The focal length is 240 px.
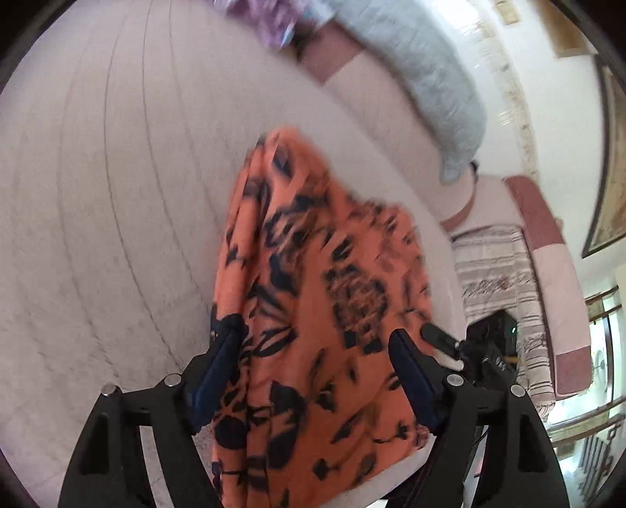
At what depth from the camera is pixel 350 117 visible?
435 millimetres

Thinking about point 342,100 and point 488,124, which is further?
point 488,124

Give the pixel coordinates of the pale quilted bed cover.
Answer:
(98, 195)

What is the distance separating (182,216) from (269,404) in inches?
4.71

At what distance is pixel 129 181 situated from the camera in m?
0.108

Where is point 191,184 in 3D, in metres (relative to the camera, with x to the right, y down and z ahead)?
(-0.082, -0.057, 0.142)

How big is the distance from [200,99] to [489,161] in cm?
115.9

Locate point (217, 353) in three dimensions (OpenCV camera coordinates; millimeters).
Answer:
(-38, 34, 87)

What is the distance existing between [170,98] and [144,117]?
3.6cm

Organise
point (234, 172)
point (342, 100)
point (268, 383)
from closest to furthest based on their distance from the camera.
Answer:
point (268, 383)
point (234, 172)
point (342, 100)

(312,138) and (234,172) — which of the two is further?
(312,138)

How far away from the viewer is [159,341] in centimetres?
10.4

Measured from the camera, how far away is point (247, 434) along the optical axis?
96 millimetres

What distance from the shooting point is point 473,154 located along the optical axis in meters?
0.503

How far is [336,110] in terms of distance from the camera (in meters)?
0.387

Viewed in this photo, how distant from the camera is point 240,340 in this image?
110 mm

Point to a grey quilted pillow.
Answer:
(423, 74)

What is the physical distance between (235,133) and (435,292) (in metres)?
0.487

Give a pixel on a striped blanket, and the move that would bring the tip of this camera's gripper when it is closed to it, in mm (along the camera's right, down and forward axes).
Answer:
[497,281], offset (670, 14, 553)

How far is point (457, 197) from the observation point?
68.0 centimetres
